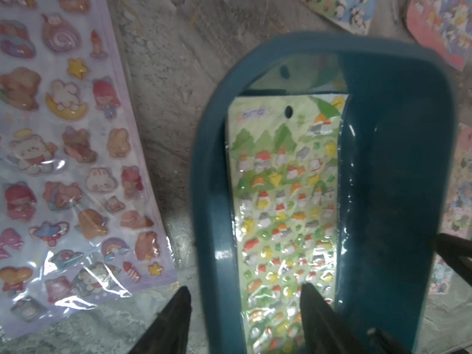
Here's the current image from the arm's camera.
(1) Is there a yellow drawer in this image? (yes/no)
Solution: No
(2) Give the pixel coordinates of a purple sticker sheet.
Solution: (x=60, y=171)
